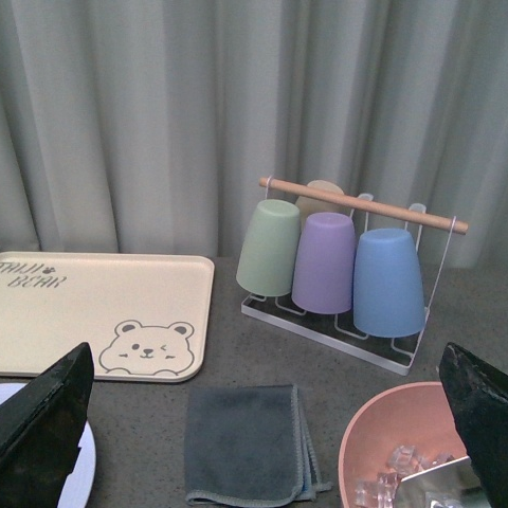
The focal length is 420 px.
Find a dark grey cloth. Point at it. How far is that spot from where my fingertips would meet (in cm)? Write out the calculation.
Where the fingertips would meet: at (257, 354), depth: about 10.0 cm
Dark grey cloth: at (250, 454), depth: about 39.9 cm
Forward = object depth - fingertip depth = 39.9 - 10.0 = 29.9 cm
Right of the fingertips: about 1.7 cm
Down from the fingertips: about 16.3 cm
Distance = sqrt(forward^2 + right^2 + down^2) = sqrt(29.9^2 + 1.7^2 + 16.3^2) = 34.1 cm
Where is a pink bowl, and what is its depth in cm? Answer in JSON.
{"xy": [410, 413], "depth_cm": 36.5}
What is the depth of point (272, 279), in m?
0.525
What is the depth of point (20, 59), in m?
0.596
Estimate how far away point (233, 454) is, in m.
0.400
